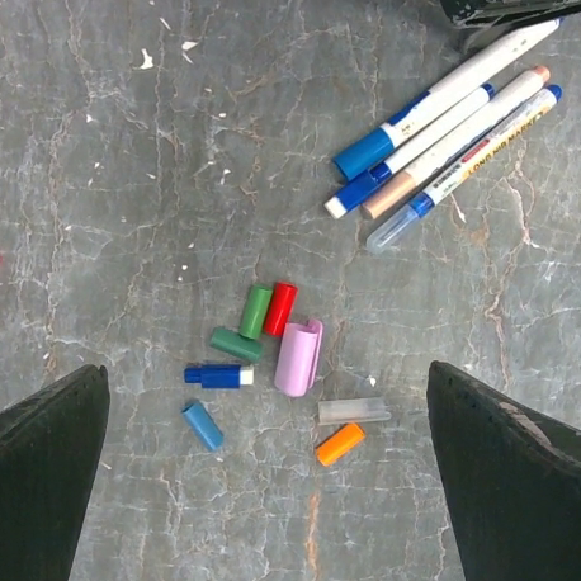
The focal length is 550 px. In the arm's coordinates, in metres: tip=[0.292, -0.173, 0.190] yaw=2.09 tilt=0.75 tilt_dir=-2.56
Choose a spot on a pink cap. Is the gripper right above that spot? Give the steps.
Pink cap: pixel (302, 336)
Spot straight below the gripper: (285, 299)
Offset right in the picture ≈ 0.011 m
Offset up in the picture ≈ -0.020 m
Picture right, in the arm's axes = (cos(yaw), sin(yaw)) = (cos(2.09), sin(2.09)) = (-0.496, 0.868)
Picture up, in the arm's axes = (-sin(yaw), cos(yaw)) = (-0.868, -0.496)
Move = offset right · picture right + offset up · picture up = 0.011 · (-0.496, 0.868) + (-0.020) · (-0.868, -0.496) = (0.012, 0.019) m
Target = tip + move = (0.292, -0.173) + (0.012, 0.019) = (0.304, -0.154) m
Distance to move = √(0.012² + 0.019²) = 0.022 m
Lined up (within 0.02 m)? 0.022 ≥ 0.02, so no
